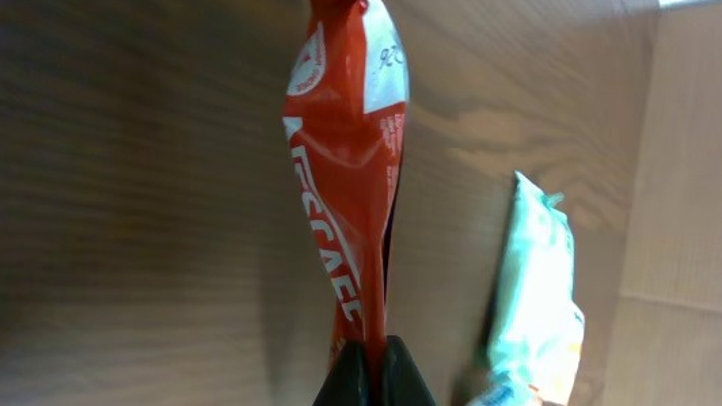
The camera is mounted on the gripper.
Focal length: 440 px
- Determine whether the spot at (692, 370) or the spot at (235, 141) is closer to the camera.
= spot at (235, 141)
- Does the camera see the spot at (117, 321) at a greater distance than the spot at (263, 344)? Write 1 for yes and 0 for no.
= 0
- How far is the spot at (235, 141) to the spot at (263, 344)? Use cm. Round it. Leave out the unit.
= 7
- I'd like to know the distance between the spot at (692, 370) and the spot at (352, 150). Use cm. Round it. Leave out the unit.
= 67
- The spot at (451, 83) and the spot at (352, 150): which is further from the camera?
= spot at (451, 83)
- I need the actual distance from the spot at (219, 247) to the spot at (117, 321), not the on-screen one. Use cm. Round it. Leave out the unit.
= 3
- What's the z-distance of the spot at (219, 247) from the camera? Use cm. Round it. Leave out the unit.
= 13
